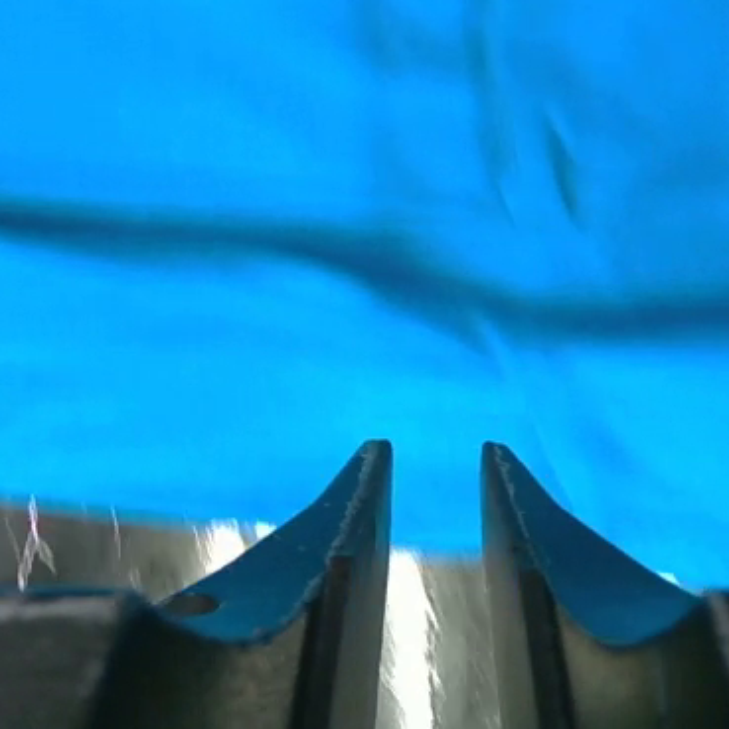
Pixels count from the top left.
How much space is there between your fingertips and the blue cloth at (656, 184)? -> 8.6 cm.
